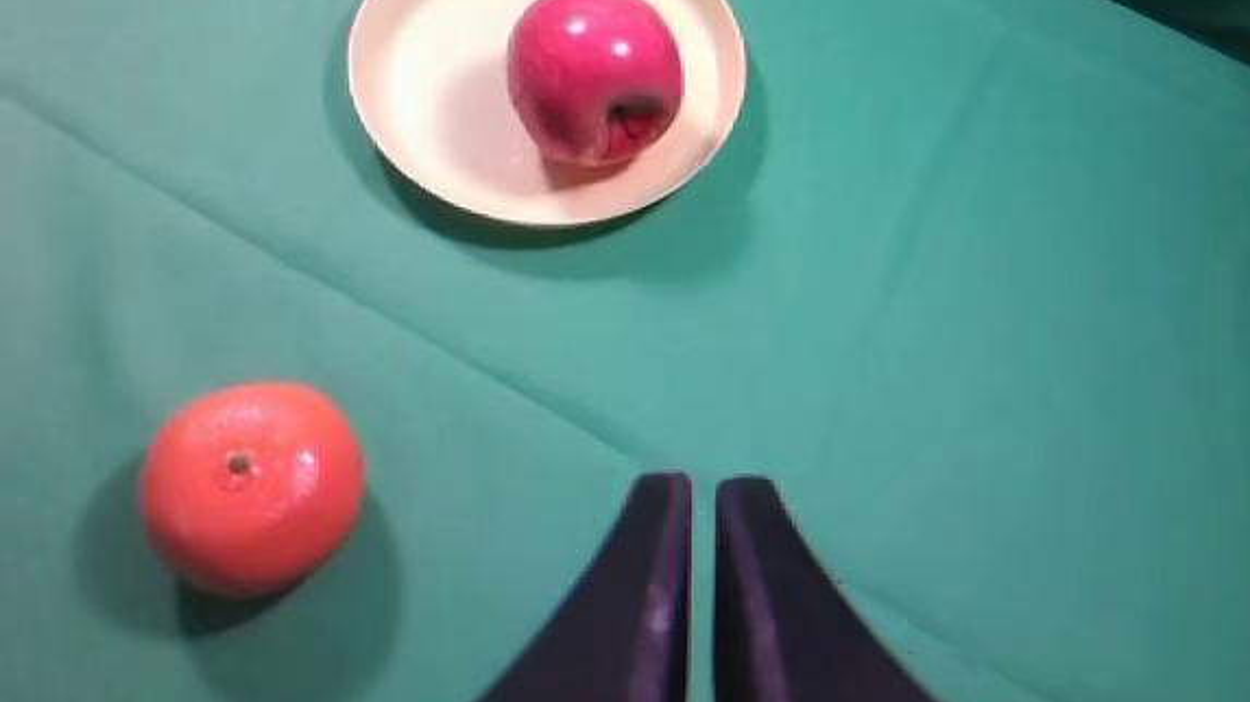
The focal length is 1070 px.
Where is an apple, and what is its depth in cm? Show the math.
Position in the image: (594, 73)
Edges: (519, 118), (669, 28)
Span in the image = sqrt((669 - 519)^2 + (118 - 28)^2) = 175 px
Actual span: about 7.3 cm
Distance from the camera = focal length * actual span / span in the image = 1070 * 7.3 / 175 = 44.6 cm
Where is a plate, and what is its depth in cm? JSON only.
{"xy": [439, 42], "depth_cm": 52.3}
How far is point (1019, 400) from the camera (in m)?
0.474
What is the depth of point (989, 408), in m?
0.471
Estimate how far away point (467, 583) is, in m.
0.414
